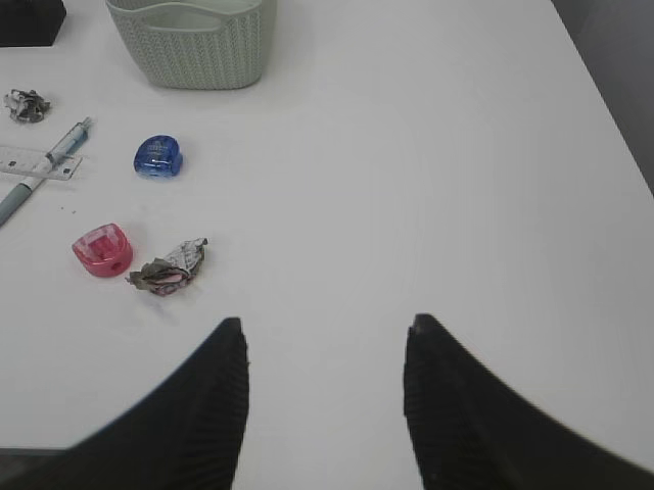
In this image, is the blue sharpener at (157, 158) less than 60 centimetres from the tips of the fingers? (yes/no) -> Yes.
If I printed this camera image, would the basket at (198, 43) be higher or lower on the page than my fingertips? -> The basket at (198, 43) is higher in the camera image.
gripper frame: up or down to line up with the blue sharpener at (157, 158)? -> Move the gripper down.
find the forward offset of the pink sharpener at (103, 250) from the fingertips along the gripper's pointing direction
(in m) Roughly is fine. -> About 0.25 metres, forward only.
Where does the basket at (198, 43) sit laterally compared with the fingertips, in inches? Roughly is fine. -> 4 inches to the left, more or less.
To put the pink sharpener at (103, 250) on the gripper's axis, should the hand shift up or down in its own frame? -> The gripper should go down.
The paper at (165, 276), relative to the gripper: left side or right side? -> The answer is left.
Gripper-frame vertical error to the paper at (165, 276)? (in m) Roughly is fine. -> It's 0.11 metres down in the gripper's frame.
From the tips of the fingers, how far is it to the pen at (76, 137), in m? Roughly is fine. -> My estimate: 0.43 metres.
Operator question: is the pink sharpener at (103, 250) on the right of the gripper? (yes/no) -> No.
